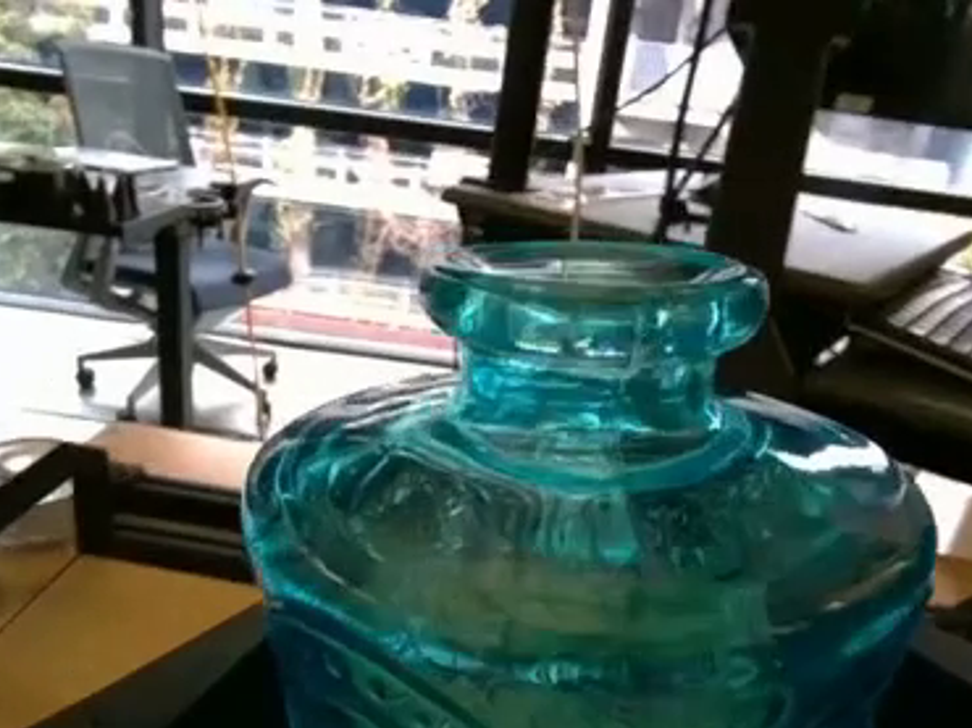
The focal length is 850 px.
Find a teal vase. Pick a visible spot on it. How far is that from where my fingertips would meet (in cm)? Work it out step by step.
Where the fingertips would meet: pixel (559, 630), depth ≈ 11.0 cm
Teal vase: pixel (592, 561), depth ≈ 7.4 cm
Forward = object depth − fingertip depth = 7.4 − 11.0 = -3.6 cm
Right of the fingertips ≈ 0.0 cm
Down from the fingertips ≈ -1.2 cm
Straight-line distance = √(forward² + right² + down²) = √((-3.6)² + 0.0² + (-1.2)²) = 3.8 cm
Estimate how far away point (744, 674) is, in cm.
7.1
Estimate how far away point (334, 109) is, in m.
2.928
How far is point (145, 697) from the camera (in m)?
0.074
